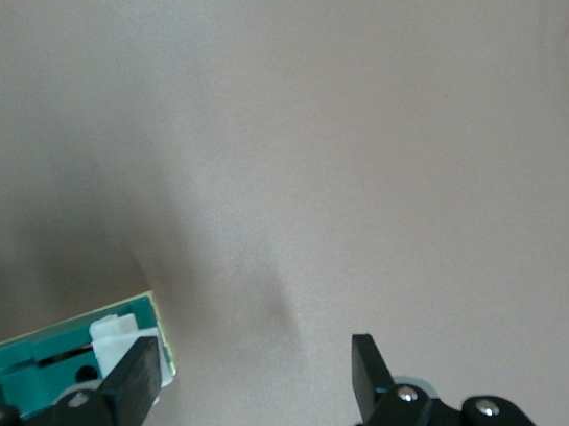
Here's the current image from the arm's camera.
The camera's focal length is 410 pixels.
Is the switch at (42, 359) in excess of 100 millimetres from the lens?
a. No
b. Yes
b
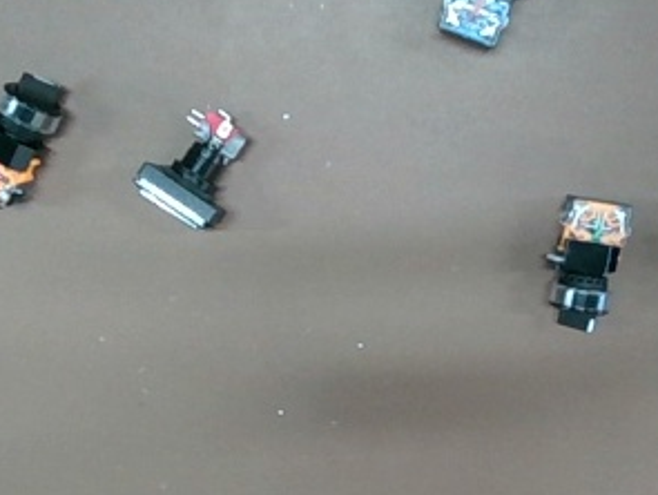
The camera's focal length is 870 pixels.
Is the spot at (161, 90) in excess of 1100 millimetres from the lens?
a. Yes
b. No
b
